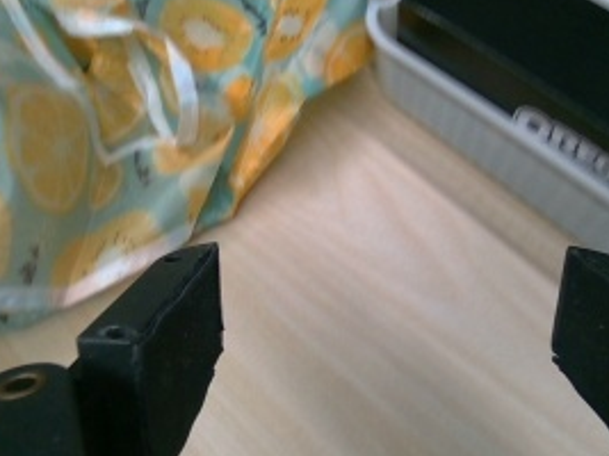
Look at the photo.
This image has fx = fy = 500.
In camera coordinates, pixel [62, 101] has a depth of one hundred ninety-five millimetres.
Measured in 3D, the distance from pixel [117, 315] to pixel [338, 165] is one hundred sixty-one millimetres.
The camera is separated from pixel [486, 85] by one hundred eighty-two millimetres.
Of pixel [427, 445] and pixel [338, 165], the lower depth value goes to pixel [427, 445].
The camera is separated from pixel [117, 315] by seventy-three millimetres.
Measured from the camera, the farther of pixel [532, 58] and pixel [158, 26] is pixel [158, 26].
